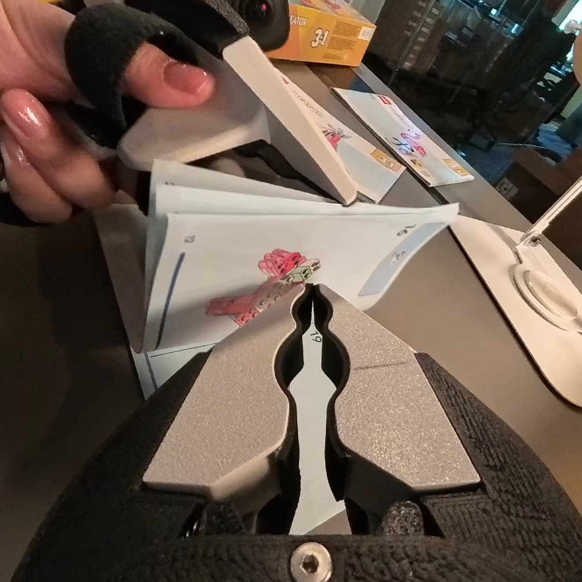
What's the depth of point (240,96) in this frame? Round it.
13 cm.
Find the depth of point (553,369). Round it.
27 cm.
What's the spatial distance between point (181,352) and point (378,482)? Round it.
13 cm.
I want to know how far point (179,50) is from the camera. Round it.
13 cm.
